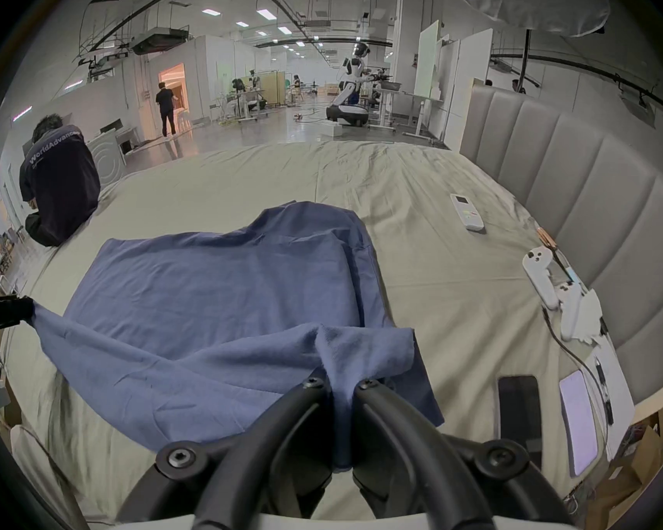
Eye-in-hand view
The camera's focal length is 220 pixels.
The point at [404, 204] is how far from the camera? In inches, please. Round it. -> The depth is 18 in.
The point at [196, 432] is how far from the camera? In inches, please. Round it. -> The depth is 6 in.
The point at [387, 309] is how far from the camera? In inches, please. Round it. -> The depth is 11 in.
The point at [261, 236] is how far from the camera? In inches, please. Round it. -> The depth is 13 in.
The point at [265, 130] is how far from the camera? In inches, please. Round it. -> The depth is 134 in.
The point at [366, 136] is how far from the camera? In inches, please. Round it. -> The depth is 111 in.
